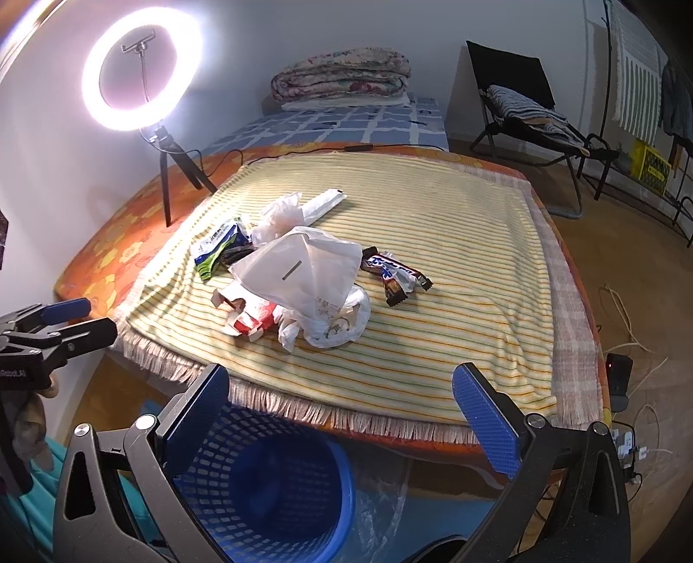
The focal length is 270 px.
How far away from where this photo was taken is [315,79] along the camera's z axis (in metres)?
1.045

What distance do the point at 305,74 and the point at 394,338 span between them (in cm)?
139.8

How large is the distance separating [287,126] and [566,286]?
1055mm

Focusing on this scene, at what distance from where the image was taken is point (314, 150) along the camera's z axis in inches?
22.68

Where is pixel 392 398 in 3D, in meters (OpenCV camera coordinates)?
(0.043, 0.092, 0.206)

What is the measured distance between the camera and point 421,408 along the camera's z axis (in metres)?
0.197

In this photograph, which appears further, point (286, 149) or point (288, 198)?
point (286, 149)

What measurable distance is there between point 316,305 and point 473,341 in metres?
0.153

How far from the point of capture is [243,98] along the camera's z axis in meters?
1.069

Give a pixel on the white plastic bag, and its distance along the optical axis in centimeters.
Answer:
[312,282], 20.5 centimeters

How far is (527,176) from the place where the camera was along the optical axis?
1.136 m

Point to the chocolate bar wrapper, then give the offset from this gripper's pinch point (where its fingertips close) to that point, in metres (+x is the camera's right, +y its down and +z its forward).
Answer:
(394, 277), offset (0.052, -0.046, 0.132)

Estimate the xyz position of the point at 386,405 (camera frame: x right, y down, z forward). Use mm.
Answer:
(37, 96, 201)

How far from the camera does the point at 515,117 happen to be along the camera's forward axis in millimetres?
642

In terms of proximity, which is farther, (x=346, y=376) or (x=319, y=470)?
(x=319, y=470)

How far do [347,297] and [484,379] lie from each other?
141 mm

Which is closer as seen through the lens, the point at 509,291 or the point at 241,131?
the point at 509,291

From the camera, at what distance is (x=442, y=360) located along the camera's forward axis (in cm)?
22.3

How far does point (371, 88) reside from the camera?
104.6cm
